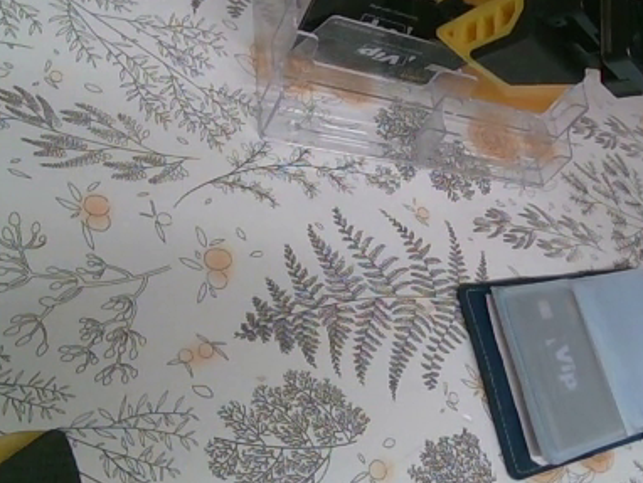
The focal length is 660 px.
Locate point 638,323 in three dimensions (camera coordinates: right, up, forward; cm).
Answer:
(19.8, -5.2, 39.3)

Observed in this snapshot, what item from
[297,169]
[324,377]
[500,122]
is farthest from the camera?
[500,122]

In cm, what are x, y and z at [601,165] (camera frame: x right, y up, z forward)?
(20.6, 5.6, 46.3)

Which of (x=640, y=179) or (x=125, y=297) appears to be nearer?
(x=125, y=297)

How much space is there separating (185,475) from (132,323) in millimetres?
65

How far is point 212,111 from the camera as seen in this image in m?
0.34

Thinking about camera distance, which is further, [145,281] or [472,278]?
[472,278]

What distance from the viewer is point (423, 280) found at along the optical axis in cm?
35.5

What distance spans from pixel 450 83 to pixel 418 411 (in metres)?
0.18

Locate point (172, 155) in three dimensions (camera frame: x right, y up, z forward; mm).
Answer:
(-71, 42, 322)

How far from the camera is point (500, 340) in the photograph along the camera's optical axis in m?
0.35

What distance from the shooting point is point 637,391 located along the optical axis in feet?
1.22

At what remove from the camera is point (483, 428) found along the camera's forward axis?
334 millimetres

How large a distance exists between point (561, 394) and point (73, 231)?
259 mm

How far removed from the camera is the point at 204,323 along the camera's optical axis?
0.30 meters

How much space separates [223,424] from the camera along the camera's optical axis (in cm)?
28.3

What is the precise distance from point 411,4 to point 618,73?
11.9cm

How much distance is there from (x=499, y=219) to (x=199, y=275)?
192 mm

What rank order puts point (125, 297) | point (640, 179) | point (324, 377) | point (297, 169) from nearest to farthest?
point (125, 297)
point (324, 377)
point (297, 169)
point (640, 179)

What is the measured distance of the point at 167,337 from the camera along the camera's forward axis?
0.944 feet

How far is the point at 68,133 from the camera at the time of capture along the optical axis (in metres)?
0.30

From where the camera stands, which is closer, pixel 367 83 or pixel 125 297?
pixel 125 297

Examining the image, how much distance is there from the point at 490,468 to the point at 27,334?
222mm
